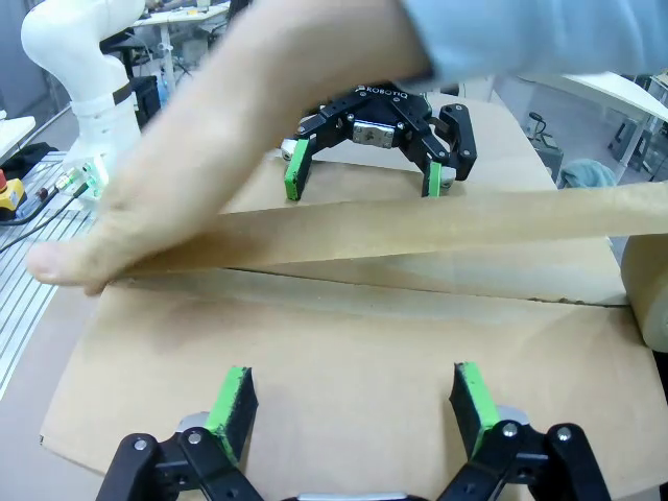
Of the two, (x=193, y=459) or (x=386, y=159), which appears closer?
(x=193, y=459)

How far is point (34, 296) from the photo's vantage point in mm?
451

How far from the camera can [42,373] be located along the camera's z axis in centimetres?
24.6

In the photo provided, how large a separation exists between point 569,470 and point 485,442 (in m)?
0.027

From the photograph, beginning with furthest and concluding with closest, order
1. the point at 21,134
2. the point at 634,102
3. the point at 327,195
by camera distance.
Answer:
the point at 634,102 > the point at 21,134 > the point at 327,195

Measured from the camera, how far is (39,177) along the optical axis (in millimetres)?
661

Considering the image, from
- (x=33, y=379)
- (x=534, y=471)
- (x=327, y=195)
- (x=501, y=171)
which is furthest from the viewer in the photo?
(x=501, y=171)

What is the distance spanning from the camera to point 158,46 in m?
1.842

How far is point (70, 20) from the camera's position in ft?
1.189

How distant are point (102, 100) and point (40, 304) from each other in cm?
34.0

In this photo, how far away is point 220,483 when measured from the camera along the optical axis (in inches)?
3.25

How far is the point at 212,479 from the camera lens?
3.30 inches

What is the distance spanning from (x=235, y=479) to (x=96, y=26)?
631mm

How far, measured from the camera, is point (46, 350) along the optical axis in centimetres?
26.1

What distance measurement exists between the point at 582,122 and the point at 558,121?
1.461 ft

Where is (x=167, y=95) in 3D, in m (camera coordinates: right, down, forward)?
(-1.008, -0.959, 1.926)

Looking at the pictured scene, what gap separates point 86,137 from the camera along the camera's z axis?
0.538 m

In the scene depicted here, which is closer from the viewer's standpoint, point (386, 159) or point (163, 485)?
point (163, 485)

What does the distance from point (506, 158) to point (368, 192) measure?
28.1cm

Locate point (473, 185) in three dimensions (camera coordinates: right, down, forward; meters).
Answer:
(0.171, -0.094, 0.457)

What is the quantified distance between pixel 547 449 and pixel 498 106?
750mm

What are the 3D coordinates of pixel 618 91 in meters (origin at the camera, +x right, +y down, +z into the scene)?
(1.201, -0.721, 1.199)

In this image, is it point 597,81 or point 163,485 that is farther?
point 597,81
